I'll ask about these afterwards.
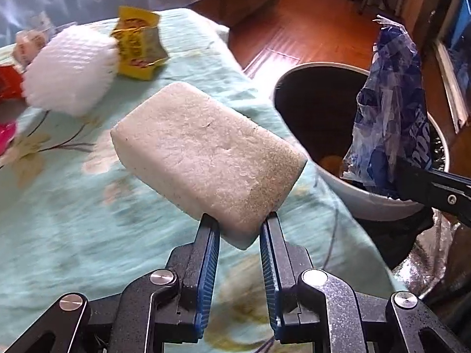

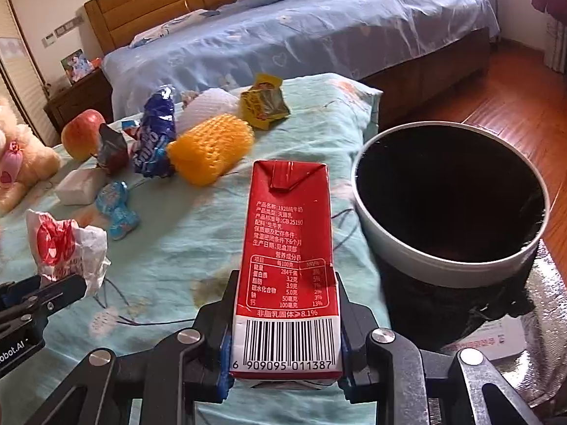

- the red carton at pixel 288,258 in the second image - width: 3.1 centimeters.
